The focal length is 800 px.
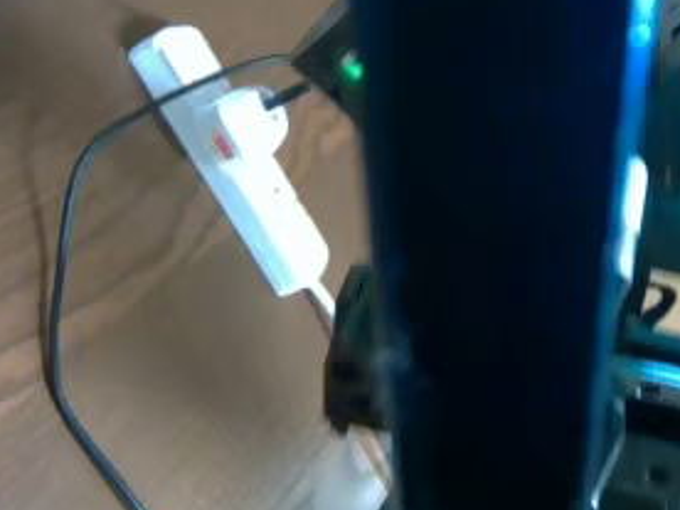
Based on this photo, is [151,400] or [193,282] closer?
[151,400]

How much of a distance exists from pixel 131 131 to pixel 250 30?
0.672 feet

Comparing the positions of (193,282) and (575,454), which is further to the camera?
(193,282)

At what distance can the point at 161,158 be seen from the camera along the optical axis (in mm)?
564

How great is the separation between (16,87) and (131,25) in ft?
0.404

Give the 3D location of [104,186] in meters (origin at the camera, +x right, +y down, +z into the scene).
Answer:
(-0.138, -0.043, 0.516)

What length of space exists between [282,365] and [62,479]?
190 mm

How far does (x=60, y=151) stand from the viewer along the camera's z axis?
0.498 m

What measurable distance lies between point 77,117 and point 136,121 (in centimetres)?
4.7

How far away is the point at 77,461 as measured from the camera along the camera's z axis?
43.9 centimetres

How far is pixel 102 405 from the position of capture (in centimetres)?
46.2

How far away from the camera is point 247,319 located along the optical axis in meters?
0.578

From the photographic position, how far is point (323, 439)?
0.602m

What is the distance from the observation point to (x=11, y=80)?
48.6cm

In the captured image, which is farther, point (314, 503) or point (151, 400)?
point (314, 503)

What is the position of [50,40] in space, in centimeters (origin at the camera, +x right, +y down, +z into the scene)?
(-17.2, -13.1, 52.0)

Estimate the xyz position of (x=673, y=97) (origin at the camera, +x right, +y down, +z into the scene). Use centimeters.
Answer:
(9.2, -4.3, 20.7)

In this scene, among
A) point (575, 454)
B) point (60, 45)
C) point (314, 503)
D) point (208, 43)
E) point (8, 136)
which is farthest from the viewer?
point (208, 43)

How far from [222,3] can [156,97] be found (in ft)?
0.517

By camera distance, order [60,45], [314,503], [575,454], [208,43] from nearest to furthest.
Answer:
1. [575,454]
2. [60,45]
3. [314,503]
4. [208,43]

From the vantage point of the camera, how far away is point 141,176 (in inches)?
21.40

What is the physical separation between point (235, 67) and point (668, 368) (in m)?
0.515

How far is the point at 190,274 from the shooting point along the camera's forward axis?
0.548m
